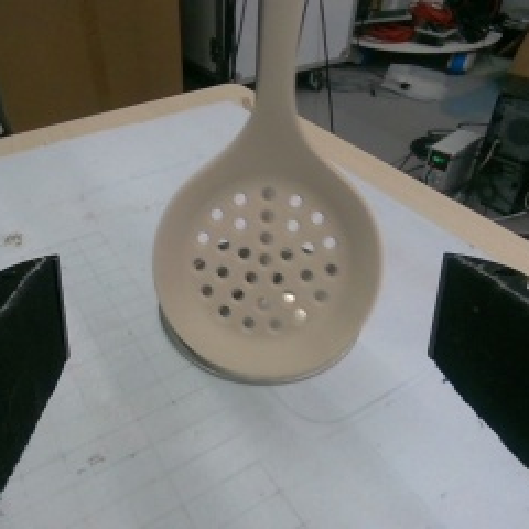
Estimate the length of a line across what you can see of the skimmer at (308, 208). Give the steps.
Actual size ≈ 9.5 cm
Edges: (211, 164), (379, 241)
Apparent size = √((379 − 211)² + (241 − 164)²) = 185 px
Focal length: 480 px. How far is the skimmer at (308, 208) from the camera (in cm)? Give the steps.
Depth = focal length × actual size / apparent size = 480 × 9.5 / 185 = 24.6 cm
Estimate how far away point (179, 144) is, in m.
0.572
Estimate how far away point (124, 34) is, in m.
1.840
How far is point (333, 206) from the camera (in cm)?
24.9
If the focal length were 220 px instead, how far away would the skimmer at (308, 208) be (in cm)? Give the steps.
Depth = focal length × actual size / apparent size = 220 × 9.5 / 185 = 11.3 cm
